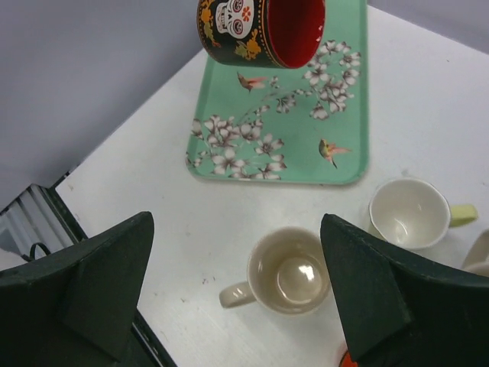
A stop to keep the cream mug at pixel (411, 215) from being dragged toward the gripper should go on which side of the cream mug, left or right, in the camera's view?
Answer:
Left.
Hand placement for shoving the cream mug toward the gripper: right or left side of it, from the camera's view?
Answer:
Right.
